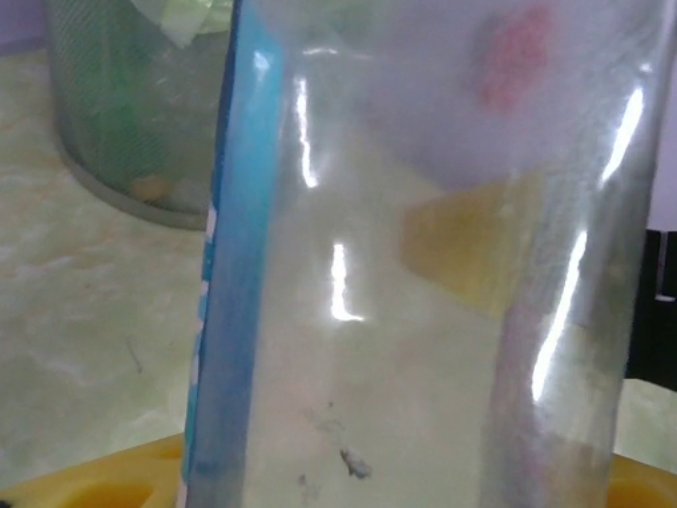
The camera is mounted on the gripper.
[request] the depth at point (x=125, y=218) (cm)? Round it.
[reply] Estimated at 39 cm.
[request] Please report the distance between the lens and the bin at (x=128, y=96). (in cm) Round it.
[reply] Around 32 cm.
[request] dist point (x=1, y=462) to the bin at (x=128, y=96) (cm)? Round it.
[reply] About 21 cm apart.
